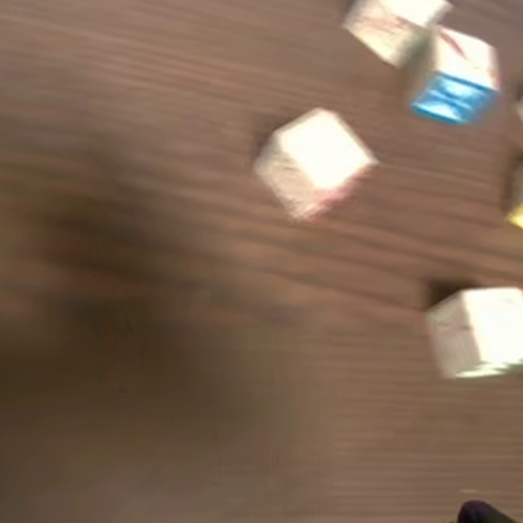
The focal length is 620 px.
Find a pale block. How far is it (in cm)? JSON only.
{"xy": [315, 159], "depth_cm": 25.6}
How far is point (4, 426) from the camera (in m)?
0.216
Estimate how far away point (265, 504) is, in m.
0.231
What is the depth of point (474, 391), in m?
0.273
